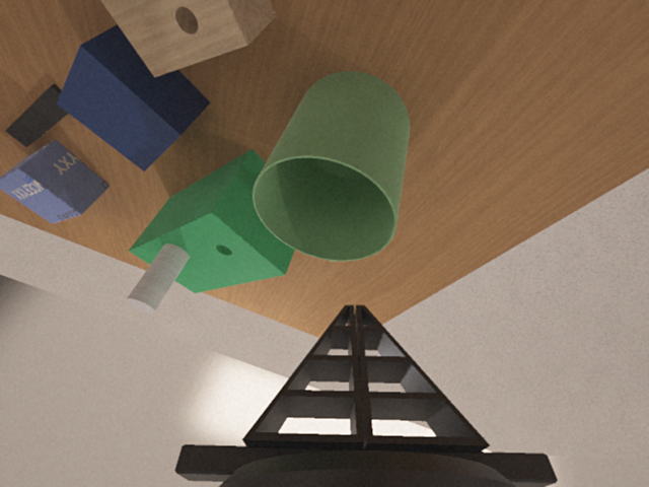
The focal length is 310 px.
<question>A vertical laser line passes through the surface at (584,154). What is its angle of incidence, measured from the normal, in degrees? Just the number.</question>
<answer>0</answer>
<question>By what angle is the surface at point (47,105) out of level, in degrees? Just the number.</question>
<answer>0</answer>
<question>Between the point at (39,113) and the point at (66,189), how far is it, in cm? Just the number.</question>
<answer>7.2</answer>
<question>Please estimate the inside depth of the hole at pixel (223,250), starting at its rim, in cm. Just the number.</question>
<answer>0.5</answer>
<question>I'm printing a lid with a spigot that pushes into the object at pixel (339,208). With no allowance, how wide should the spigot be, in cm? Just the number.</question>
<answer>8.0</answer>
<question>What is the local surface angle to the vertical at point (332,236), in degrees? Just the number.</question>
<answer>0</answer>
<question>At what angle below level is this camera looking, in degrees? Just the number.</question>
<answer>36</answer>
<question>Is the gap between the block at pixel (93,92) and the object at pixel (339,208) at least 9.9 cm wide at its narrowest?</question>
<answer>no</answer>
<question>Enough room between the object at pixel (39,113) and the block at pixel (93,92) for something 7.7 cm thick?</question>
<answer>no</answer>
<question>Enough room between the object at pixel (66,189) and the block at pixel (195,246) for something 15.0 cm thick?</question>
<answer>no</answer>
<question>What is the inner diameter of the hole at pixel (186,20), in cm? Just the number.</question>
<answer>1.2</answer>
